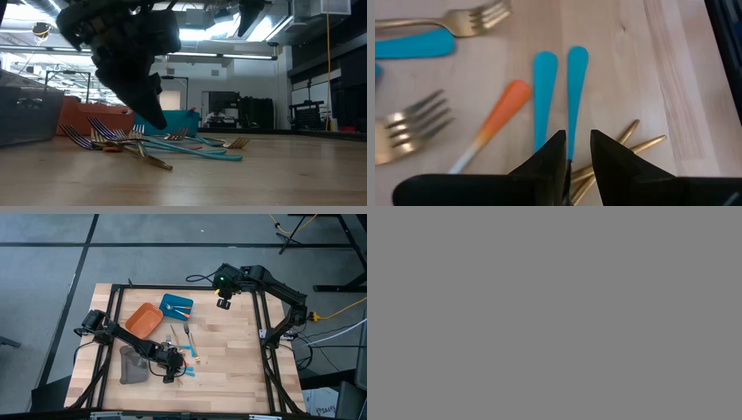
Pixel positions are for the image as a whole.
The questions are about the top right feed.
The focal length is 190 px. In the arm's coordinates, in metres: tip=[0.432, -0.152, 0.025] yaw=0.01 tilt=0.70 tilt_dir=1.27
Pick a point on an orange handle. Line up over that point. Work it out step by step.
Orange handle: at (504, 111)
Spot straight below the gripper: (563, 142)
Gap right in the image: about -0.044 m
Gap up in the image: about 0.020 m
Image right, in the arm's axes = (cos(yaw), sin(yaw)) = (cos(0.01), sin(0.01)) = (1.000, 0.010)
Image up, in the arm's axes = (-sin(yaw), cos(yaw)) = (-0.010, 1.000)
Move = gap right * image right + gap up * image up = -0.044 * (1.000, 0.010) + 0.020 * (-0.010, 1.000) = (-0.044, 0.020) m
Goal = tip + move = (0.432, -0.152) + (-0.044, 0.020) = (0.388, -0.132) m
Length of the move = sqrt((-0.044)^2 + 0.020^2) = 0.048 m
Lined up already (within 0.02 m)? 0.048 >= 0.02, so no
